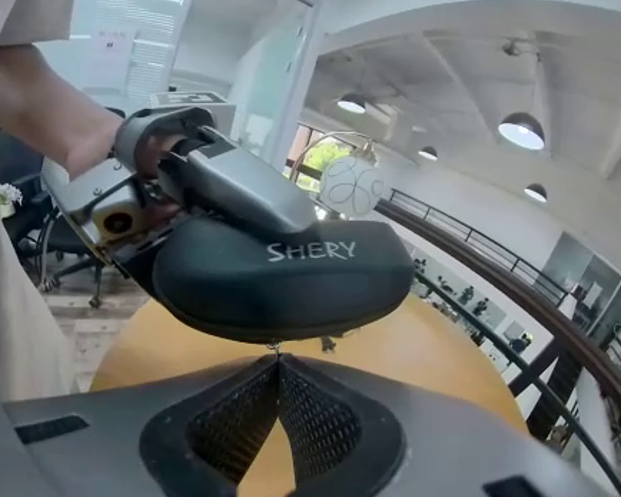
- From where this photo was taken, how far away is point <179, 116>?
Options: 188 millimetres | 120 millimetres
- 120 millimetres
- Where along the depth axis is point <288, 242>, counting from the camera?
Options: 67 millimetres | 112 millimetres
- 112 millimetres
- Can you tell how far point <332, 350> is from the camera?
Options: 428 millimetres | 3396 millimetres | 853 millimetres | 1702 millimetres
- 428 millimetres
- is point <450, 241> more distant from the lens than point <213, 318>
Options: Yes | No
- Yes
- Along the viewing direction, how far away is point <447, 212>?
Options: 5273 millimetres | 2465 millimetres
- 5273 millimetres
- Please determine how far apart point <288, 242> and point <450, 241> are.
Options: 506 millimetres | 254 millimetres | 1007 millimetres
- 1007 millimetres
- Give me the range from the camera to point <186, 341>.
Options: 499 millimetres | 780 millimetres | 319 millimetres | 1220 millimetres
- 319 millimetres
